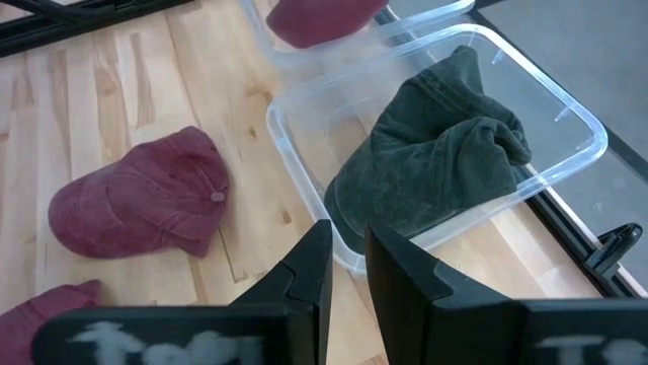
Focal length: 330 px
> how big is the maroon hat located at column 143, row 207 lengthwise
209 millimeters
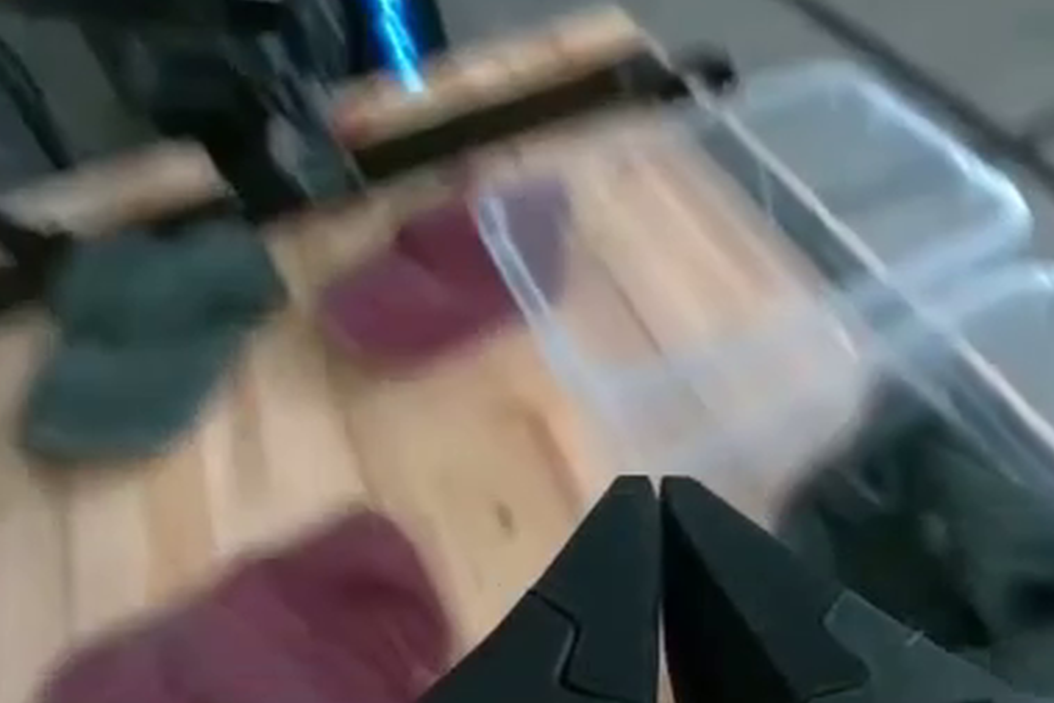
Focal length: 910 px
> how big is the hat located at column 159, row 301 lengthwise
205 millimeters
